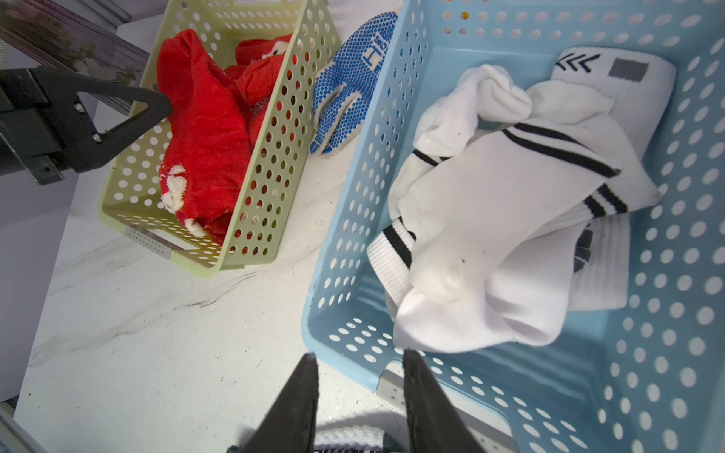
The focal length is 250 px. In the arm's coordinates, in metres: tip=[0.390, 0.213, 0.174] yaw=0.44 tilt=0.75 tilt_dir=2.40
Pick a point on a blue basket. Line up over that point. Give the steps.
Blue basket: at (341, 344)
Where the gripper would land: (405, 323)
Error right in the picture: about -0.043 m
Error up in the picture: about -0.013 m
Picture right, in the arm's axes = (cos(yaw), sin(yaw)) = (cos(0.44), sin(0.44)) = (0.905, 0.426)
Picture up, in the arm's axes = (-sin(yaw), cos(yaw)) = (-0.426, 0.905)
Move = error right * picture right + error up * picture up = -0.043 * (0.905, 0.426) + (-0.013) * (-0.426, 0.905) = (-0.033, -0.030) m
Target = tip + move = (0.390, 0.213) + (-0.033, -0.030) = (0.357, 0.183) m
Distance to move = sqrt((-0.033)^2 + (-0.030)^2) = 0.045 m
Lined up to begin with (within 0.02 m)? 0.045 >= 0.02, so no
